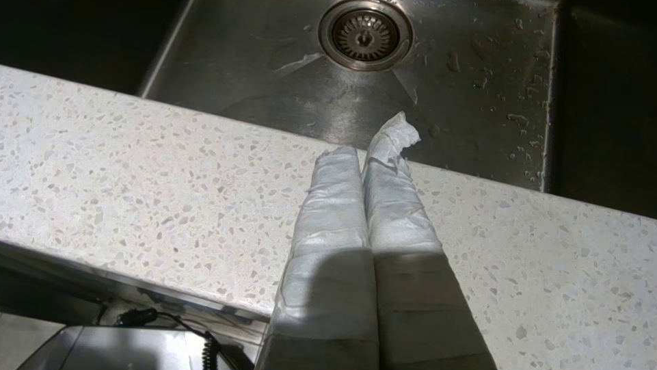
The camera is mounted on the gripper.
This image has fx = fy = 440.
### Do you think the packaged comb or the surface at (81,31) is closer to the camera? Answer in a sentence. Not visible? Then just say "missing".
missing

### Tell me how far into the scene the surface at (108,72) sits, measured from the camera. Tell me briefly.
Approximately 0.460 meters.

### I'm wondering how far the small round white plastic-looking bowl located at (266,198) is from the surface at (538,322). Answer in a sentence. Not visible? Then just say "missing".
missing

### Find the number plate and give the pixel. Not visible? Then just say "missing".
missing

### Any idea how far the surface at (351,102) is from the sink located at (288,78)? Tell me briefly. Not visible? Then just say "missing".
Somewhere around 0.084 meters.

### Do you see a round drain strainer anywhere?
Yes.

